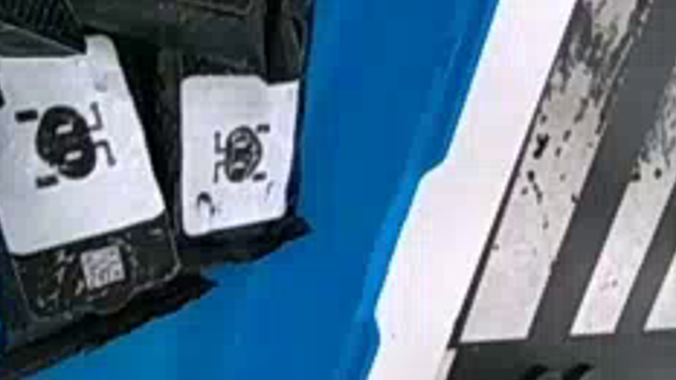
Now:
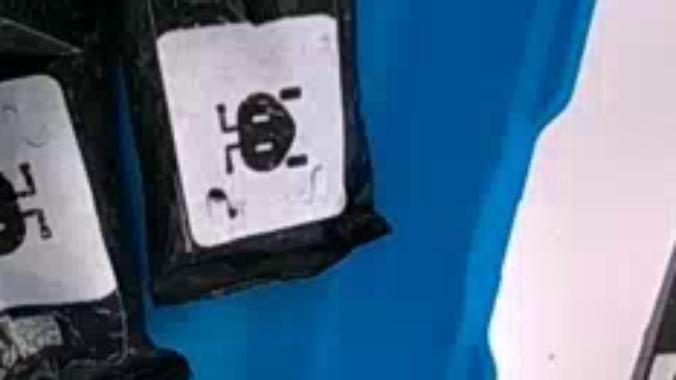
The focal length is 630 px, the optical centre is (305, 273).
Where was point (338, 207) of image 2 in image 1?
[278, 212]
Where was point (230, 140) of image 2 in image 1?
[219, 158]
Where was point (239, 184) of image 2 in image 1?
[220, 190]
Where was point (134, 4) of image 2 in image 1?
[167, 53]
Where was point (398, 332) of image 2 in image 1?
[309, 309]
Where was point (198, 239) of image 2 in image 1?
[187, 229]
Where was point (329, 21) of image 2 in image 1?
[293, 82]
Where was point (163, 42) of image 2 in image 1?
[187, 83]
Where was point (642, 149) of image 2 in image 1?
[466, 187]
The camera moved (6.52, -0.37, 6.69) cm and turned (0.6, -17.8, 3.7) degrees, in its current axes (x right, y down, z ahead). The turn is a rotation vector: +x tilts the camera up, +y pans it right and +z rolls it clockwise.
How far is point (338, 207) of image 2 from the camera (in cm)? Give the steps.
Same point in image 1: (278, 212)
Lens distortion: small
Without the rotation = (278, 212) rotated by (-0.6, 17.8, -3.7) degrees = (474, 212)
Shift in x = 474 - 338 = 136 px
Pixels from centre = 474 - 305 = 169 px
Depth = (focal length · move right - pixels from centre · move ahead) / shift = (630 · 6.52 - 169 · 6.69) / 136 = (4107.6 - 1130.61) / 136 = 2976.99 / 136 = 21.9 cm
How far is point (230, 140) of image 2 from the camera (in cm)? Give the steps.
Same point in image 1: (219, 158)
Lens distortion: small
Without the rotation = (219, 158) rotated by (-0.6, 17.8, -3.7) degrees = (409, 164)
Shift in x = 409 - 230 = 179 px
Pixels from centre = 409 - 305 = 104 px
Depth = (focal length · move right - pixels from centre · move ahead) / shift = (630 · 6.52 - 104 · 6.69) / 179 = (4107.6 - 695.76) / 179 = 3411.84 / 179 = 19.1 cm
